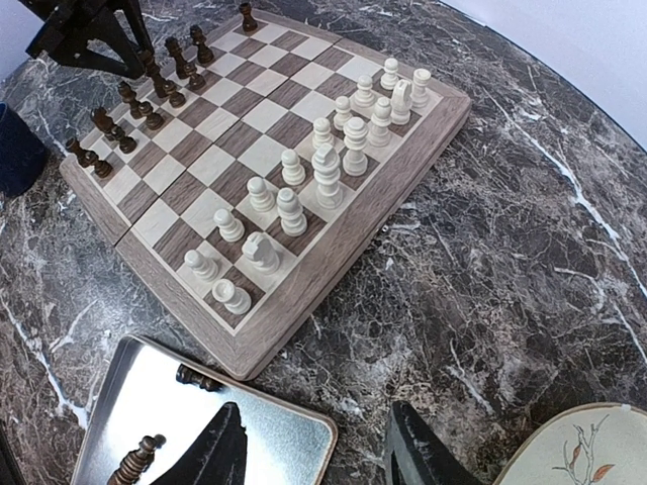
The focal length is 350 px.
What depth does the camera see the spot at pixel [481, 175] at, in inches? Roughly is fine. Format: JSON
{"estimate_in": 10}
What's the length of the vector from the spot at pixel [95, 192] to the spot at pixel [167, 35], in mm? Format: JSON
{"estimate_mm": 274}
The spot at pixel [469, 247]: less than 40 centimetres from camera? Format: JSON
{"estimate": true}
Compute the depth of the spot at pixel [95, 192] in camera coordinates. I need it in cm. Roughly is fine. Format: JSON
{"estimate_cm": 26}
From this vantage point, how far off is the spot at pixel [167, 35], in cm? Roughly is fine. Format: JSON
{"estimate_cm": 39}
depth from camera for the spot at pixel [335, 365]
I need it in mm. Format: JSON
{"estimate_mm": 218}
